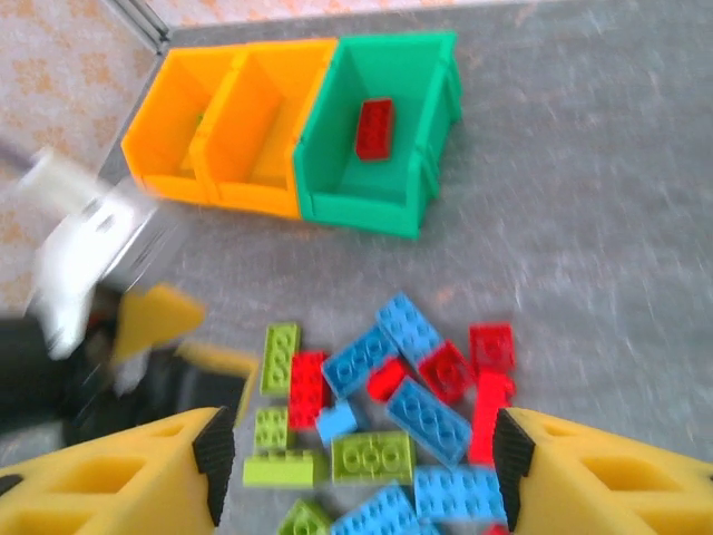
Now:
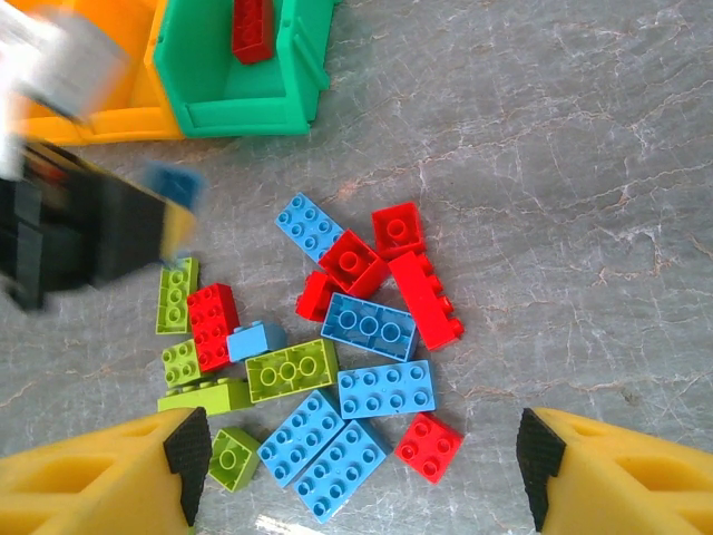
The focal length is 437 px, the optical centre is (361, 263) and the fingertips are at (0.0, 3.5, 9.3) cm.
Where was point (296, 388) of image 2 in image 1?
[376, 476]
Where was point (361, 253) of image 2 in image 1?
[456, 364]
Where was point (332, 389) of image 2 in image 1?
[409, 484]
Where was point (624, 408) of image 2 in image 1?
out of view
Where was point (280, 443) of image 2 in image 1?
[354, 528]
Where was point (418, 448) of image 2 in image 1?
out of view
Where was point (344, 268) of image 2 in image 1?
[440, 376]
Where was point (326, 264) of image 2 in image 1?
[423, 368]
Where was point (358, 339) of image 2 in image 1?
[432, 439]
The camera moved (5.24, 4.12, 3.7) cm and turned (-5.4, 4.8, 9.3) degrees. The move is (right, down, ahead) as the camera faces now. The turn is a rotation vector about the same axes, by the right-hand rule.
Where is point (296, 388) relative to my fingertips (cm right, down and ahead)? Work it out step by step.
Match in image 1: (376, 476)
Lens distortion: small
Without the rotation = (376, 476) rotated by (5.4, -4.8, -9.3) degrees = (369, 425)
Disparity in x = 369 - 296 = 73 px
Pixels from centre = 369 - 361 = 8 px
Depth = (focal length × move right - pixels from centre × move ahead) / disparity = (437 × 5.24 - 8 × 3.7) / 73 = (2289.88 - 29.6) / 73 = 2260.28 / 73 = 31.0 cm
Right of the camera = (x - centre x) × depth / focal length = (296 - 361) × 31.0 / 437 = -4.6 cm
Down from the camera = (y - centre y) × depth / focal length = (388 - 263) × 31.0 / 437 = 8.9 cm
From the fingertips = (right, down, depth) - fingertips = (-4.6, 8.9, 31.0) - (0.0, 3.5, 9.3) = (-4.6, 5.4, 21.7) cm
If I closed now, would that point be between the fingertips? no
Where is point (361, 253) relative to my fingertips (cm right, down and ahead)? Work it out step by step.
Match in image 1: (456, 364)
Lens distortion: small
Without the rotation = (456, 364) rotated by (5.4, -4.8, -9.3) degrees = (428, 307)
Disparity in x = 428 - 361 = 67 px
Pixels from centre = 428 - 361 = 67 px
Depth = (focal length × move right - pixels from centre × move ahead) / disparity = (437 × 5.24 - 67 × 3.7) / 67 = (2289.88 - 247.9) / 67 = 2041.98 / 67 = 30.5 cm
Right of the camera = (x - centre x) × depth / focal length = (361 - 361) × 30.5 / 437 = 0.0 cm
Down from the camera = (y - centre y) × depth / focal length = (253 - 263) × 30.5 / 437 = -0.7 cm
From the fingertips = (right, down, depth) - fingertips = (0.0, -0.7, 30.5) - (0.0, 3.5, 9.3) = (0.0, -4.2, 21.2) cm
If I closed now, would that point be between the fingertips? no
